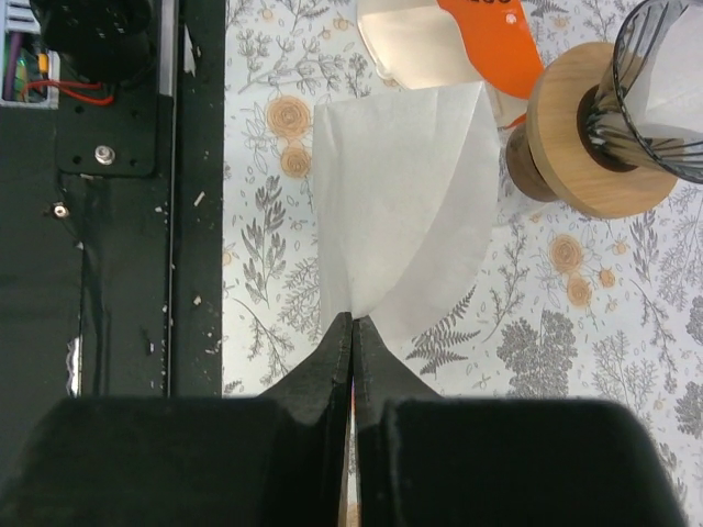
The distance between the lens and the spot at pixel (531, 312) is 16.6 in.
From the lens, the spot at pixel (513, 348) is about 16.3 in away.
From the viewpoint of this photo, the spot at pixel (524, 334) is 16.4 in away.
Between the spot at pixel (575, 131) and the spot at pixel (123, 264), the lens is nearest to the spot at pixel (575, 131).
The camera is separated from the spot at pixel (178, 122) by 14.5 in.
The camera is separated from the spot at pixel (70, 338) by 12.6 in.
